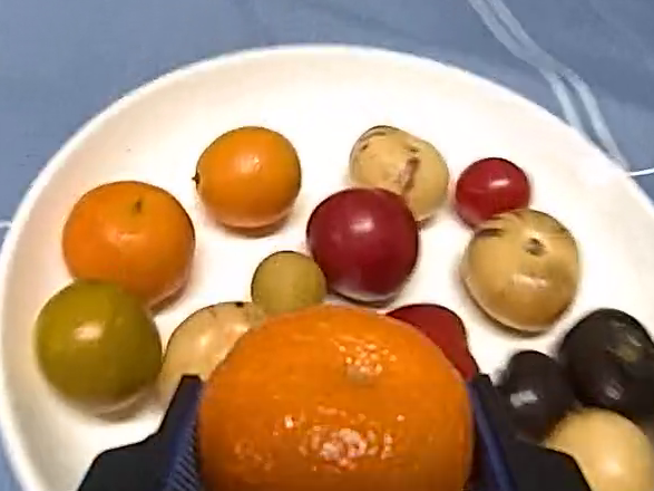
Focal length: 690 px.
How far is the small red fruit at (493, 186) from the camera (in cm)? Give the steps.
Real size ≈ 3.1 cm
Endpoints: (453, 202), (526, 174)
Apparent size = sqrt((526 - 453)^2 + (202 - 174)^2) = 78 px
Depth = focal length * real size / apparent size = 690 * 3.1 / 78 = 27.4 cm
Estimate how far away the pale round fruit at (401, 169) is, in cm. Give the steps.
Real size ≈ 4.0 cm
Endpoints: (356, 143), (447, 195)
Apparent size = sqrt((447 - 356)^2 + (195 - 143)^2) = 105 px
Depth = focal length * real size / apparent size = 690 * 4.0 / 105 = 26.3 cm
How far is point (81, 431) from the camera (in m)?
0.19
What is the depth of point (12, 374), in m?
0.18
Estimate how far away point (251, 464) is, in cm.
9.5
